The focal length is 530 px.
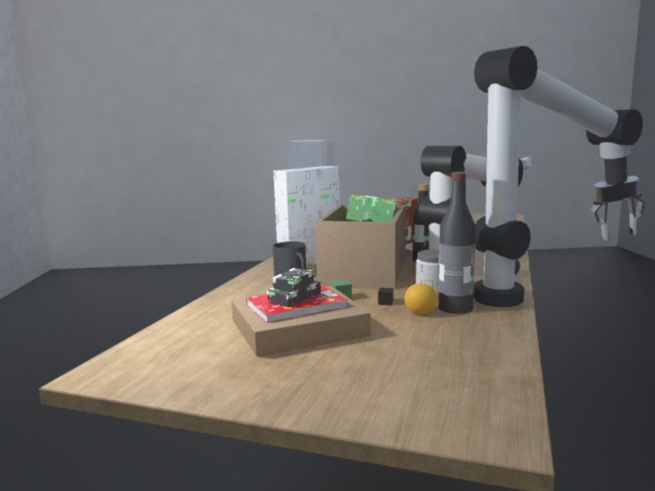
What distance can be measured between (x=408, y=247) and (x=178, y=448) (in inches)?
43.45

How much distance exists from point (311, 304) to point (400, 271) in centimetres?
49.0

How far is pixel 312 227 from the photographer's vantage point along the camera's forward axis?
1585mm

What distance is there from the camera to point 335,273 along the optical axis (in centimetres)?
136.3

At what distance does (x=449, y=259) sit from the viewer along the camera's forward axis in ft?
3.734

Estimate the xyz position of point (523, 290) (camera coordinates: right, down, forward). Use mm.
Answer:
(442, 102, 1205)

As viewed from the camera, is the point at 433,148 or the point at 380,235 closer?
the point at 380,235

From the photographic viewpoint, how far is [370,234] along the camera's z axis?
51.94 inches

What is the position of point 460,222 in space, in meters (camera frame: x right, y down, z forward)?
(0.279, -0.049, 1.120)

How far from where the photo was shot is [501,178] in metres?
1.149

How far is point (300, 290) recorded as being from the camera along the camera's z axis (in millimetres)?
1056

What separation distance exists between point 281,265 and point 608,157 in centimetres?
87.5

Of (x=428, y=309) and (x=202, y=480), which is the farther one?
(x=202, y=480)

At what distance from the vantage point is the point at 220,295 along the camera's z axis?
52.22 inches

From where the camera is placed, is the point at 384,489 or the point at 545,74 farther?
the point at 384,489

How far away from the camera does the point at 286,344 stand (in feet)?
3.232

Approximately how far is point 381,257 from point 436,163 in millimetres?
290
